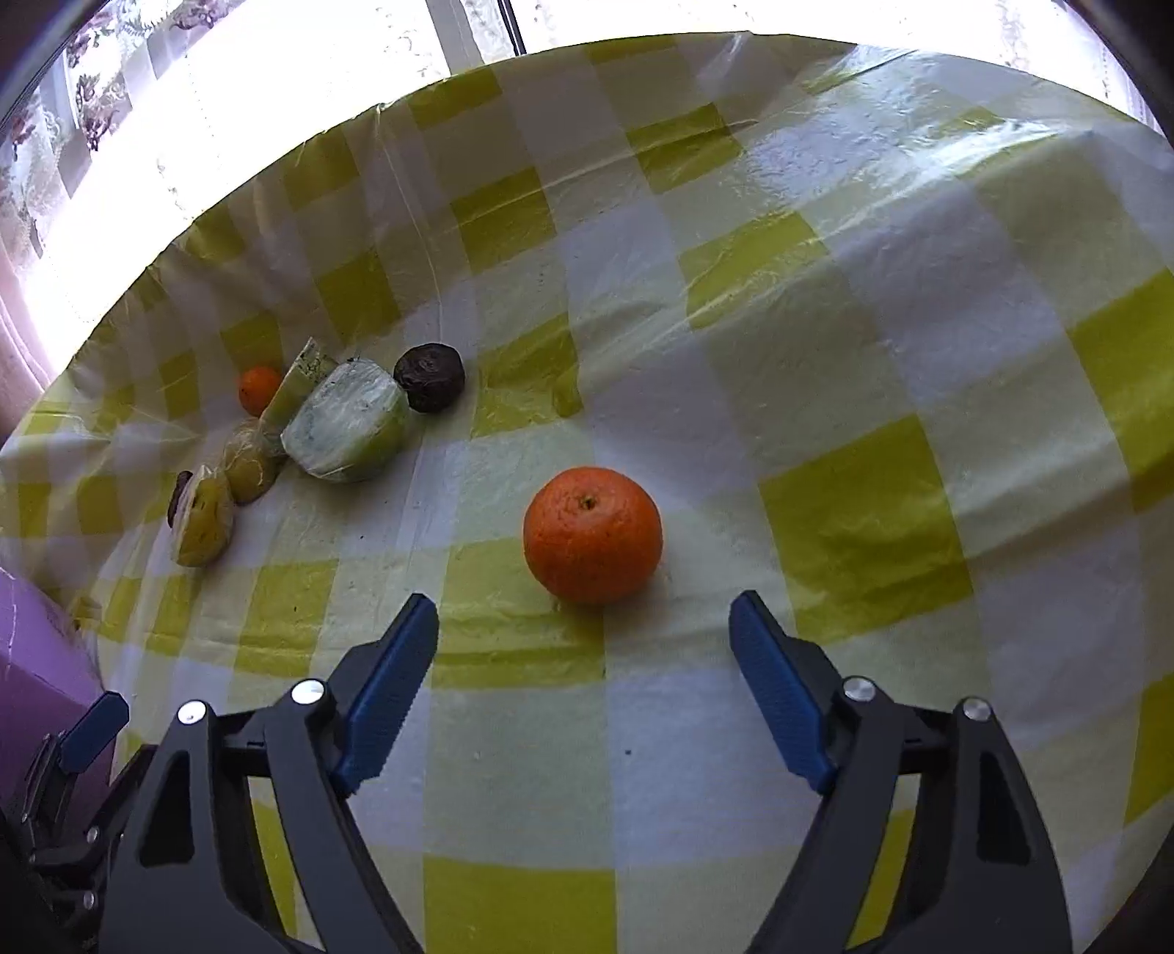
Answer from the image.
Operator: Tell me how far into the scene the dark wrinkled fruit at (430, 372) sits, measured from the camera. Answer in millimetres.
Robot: Approximately 209 mm
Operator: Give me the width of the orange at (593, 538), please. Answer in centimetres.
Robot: Approximately 3.9 cm
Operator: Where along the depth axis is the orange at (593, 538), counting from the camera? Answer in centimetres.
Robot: Approximately 11.8 cm
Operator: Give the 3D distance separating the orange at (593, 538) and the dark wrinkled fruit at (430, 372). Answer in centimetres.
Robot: Approximately 13.8 cm
